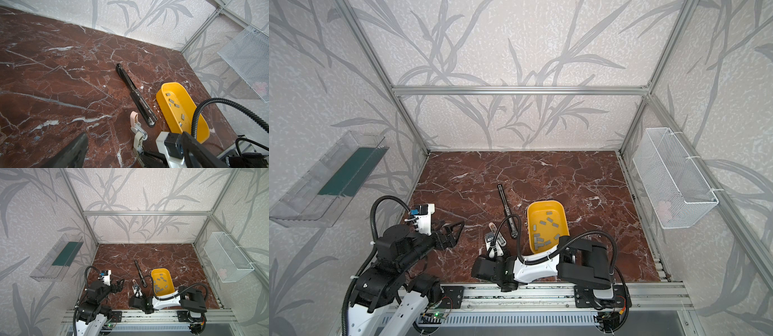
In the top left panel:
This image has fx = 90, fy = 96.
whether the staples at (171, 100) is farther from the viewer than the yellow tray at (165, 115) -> yes
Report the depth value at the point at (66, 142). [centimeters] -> about 24.2 centimeters
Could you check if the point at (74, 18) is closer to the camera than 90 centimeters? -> yes
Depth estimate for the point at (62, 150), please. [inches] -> about 2.7 inches
